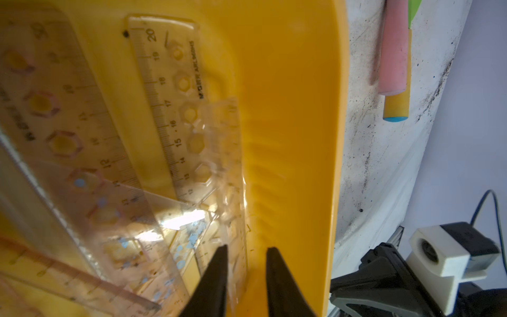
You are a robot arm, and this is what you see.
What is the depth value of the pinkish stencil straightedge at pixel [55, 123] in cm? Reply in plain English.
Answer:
The camera is separated from the pinkish stencil straightedge at pixel [55, 123] by 6.6 centimetres.
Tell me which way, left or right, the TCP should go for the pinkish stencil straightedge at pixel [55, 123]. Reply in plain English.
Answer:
To bring the tool in line with the pinkish stencil straightedge at pixel [55, 123], nudge it left.
